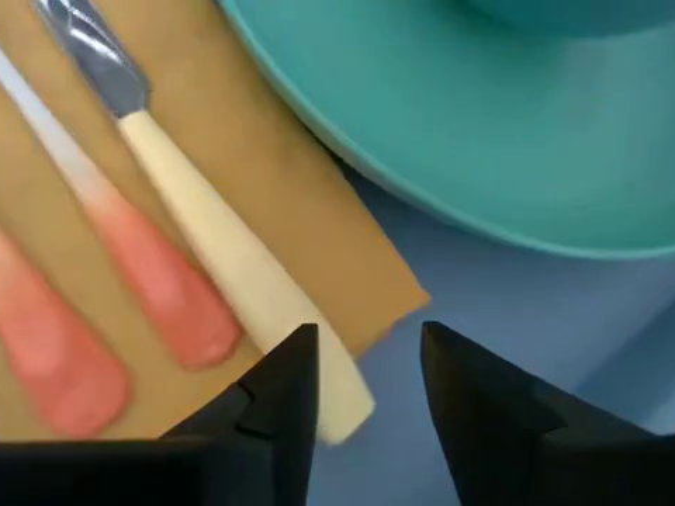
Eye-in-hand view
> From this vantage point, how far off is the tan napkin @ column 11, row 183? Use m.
The tan napkin @ column 11, row 183 lies at roughly 0.114 metres from the camera.
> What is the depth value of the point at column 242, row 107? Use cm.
Looking through the camera, the point at column 242, row 107 is about 14.5 centimetres away.
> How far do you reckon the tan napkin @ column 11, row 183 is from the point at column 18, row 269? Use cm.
The actual distance between the tan napkin @ column 11, row 183 and the point at column 18, row 269 is close to 2.3 centimetres.
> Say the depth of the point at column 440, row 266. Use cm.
The distance between the lens and the point at column 440, row 266 is 16.1 centimetres.
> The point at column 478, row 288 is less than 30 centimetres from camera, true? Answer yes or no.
yes
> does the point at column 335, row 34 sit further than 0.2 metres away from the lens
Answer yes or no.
no
